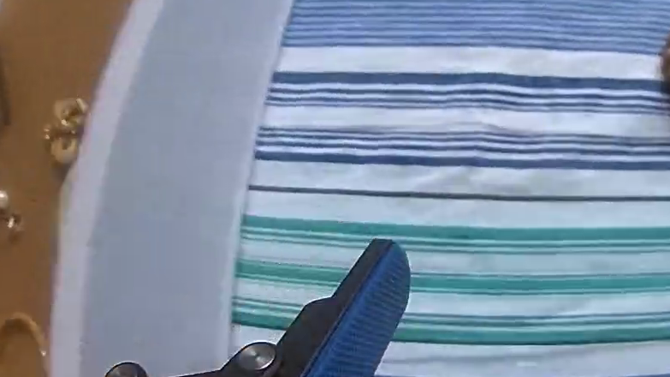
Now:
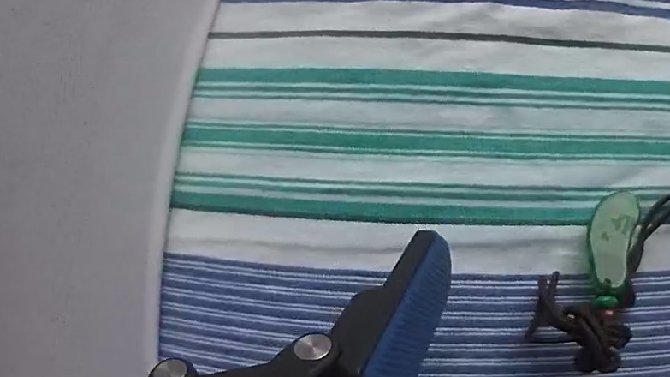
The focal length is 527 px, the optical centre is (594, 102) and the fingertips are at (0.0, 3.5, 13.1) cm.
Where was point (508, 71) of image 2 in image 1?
[483, 225]
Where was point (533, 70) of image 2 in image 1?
[503, 223]
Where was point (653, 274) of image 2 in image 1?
out of view
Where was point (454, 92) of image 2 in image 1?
[441, 242]
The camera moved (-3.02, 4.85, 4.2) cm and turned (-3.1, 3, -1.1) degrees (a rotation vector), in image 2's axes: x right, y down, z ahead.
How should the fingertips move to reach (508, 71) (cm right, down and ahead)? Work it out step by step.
Same point in image 1: (483, 225)
Lens distortion: small
Corrected for the turn = (483, 225) rotated by (3.1, -3, 1.1) degrees = (453, 194)
Disparity in y = 194 - 71 = 123 px
Pixels from centre = 194 - 102 = 92 px
Depth = (focal length * move down - pixels from centre * move ahead) / disparity = (527 * 4.85 - 92 * 4.2) / 123 = (2555.95 - 386.4) / 123 = 2169.55 / 123 = 17.6 cm
Right of the camera = (x - centre x) * depth / focal length = (508 - 594) * 17.6 / 527 = -2.9 cm
Down from the camera = (y - centre y) * depth / focal length = (71 - 102) * 17.6 / 527 = -1.0 cm
From the fingertips = (right, down, depth) - fingertips = (-2.9, -1.0, 17.6) - (0.0, 3.5, 13.1) = (-2.9, -4.5, 4.5) cm
Between the fingers? no
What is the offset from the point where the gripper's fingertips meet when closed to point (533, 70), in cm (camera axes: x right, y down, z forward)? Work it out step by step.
Same point in image 1: (503, 223)
Lens distortion: small
Corrected for the turn = (503, 223) rotated by (3.1, -3, 1.1) degrees = (473, 192)
Disparity in y = 192 - 70 = 122 px
Pixels from centre = 192 - 102 = 90 px
Depth = (focal length * move down - pixels from centre * move ahead) / disparity = (527 * 4.85 - 90 * 4.2) / 122 = (2555.95 - 378) / 122 = 2177.95 / 122 = 17.9 cm
Right of the camera = (x - centre x) * depth / focal length = (533 - 594) * 17.9 / 527 = -2.1 cm
Down from the camera = (y - centre y) * depth / focal length = (70 - 102) * 17.9 / 527 = -1.1 cm
From the fingertips = (right, down, depth) - fingertips = (-2.1, -1.1, 17.9) - (0.0, 3.5, 13.1) = (-2.1, -4.6, 4.8) cm
Between the fingers? no
